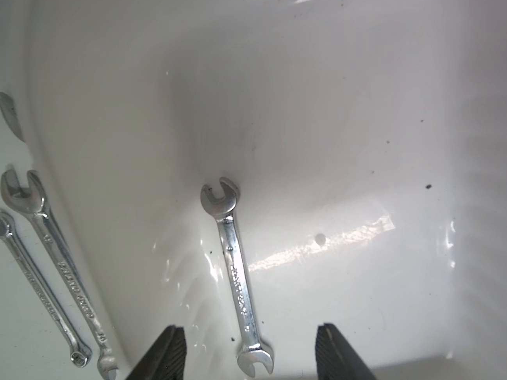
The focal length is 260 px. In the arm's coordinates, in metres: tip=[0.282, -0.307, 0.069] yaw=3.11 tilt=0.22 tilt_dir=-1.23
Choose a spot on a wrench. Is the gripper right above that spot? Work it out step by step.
Wrench: at (235, 269)
Spot straight below the gripper: (260, 256)
Gap right in the picture ≈ -0.015 m
Gap up in the picture ≈ -0.008 m
Picture right, in the arm's axes = (cos(yaw), sin(yaw)) = (cos(3.11), sin(3.11)) = (-1.000, 0.032)
Picture up, in the arm's axes = (-sin(yaw), cos(yaw)) = (-0.032, -1.000)
Move = gap right × picture right + gap up × picture up = -0.015 × (-1.000, 0.032) + (-0.008) × (-0.032, -1.000) = (0.015, 0.008) m
New position = tip + move = (0.282, -0.307) + (0.015, 0.008) = (0.297, -0.299) m
Distance to move = √(0.015² + 0.008²) = 0.017 m
Lined up (within 0.02 m)? 0.017 < 0.02, so yes
